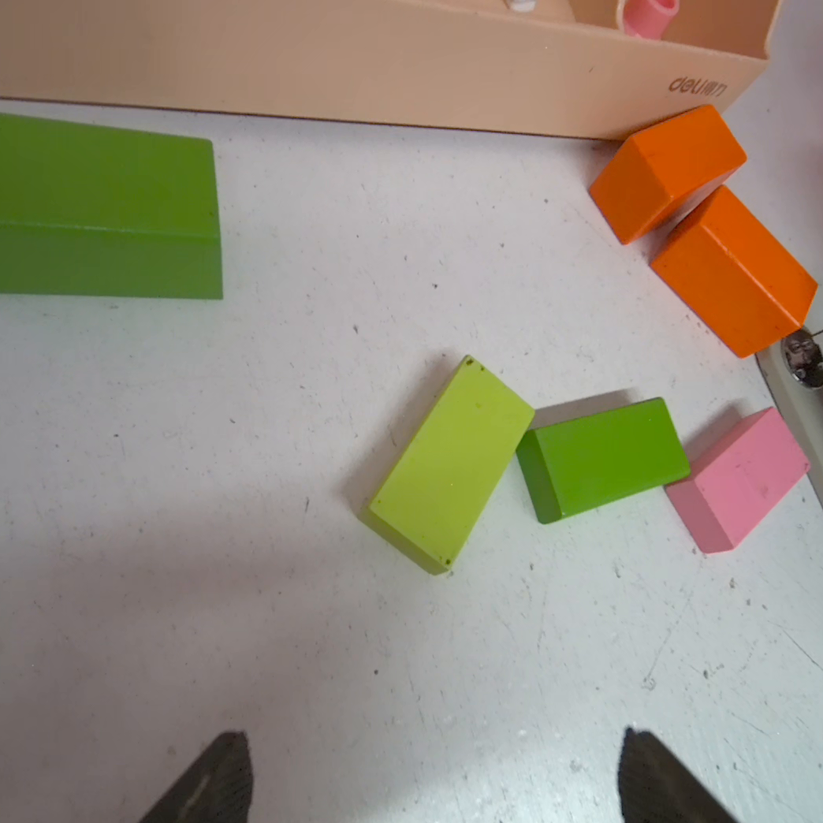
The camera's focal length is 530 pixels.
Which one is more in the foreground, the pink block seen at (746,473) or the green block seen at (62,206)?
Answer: the green block
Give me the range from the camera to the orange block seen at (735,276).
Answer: approx. 21.5 centimeters
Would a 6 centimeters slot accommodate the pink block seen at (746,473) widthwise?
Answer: yes
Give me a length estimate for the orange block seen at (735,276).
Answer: approx. 6.2 centimeters
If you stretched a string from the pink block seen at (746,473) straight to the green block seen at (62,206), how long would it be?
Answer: approx. 22.8 centimeters
